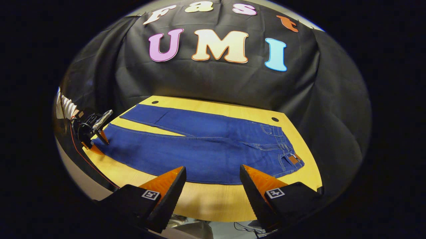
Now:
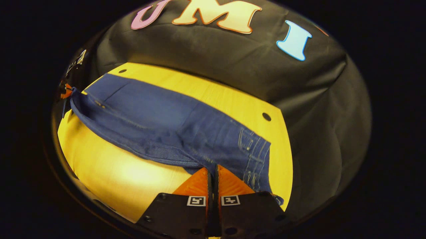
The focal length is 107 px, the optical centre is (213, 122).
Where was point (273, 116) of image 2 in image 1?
[280, 118]
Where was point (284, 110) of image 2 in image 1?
[287, 112]
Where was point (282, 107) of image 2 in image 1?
[285, 110]
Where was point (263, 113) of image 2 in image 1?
[272, 117]
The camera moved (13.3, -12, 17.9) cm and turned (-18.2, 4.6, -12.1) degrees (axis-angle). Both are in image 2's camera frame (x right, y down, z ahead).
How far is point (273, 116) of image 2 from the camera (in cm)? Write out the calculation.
Same point in image 1: (280, 118)
Lens distortion: too large to triangulate
Estimated depth: about 51.6 cm
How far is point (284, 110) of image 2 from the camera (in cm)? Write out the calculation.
Same point in image 1: (287, 112)
Lens distortion: too large to triangulate
Estimated depth: about 61.7 cm
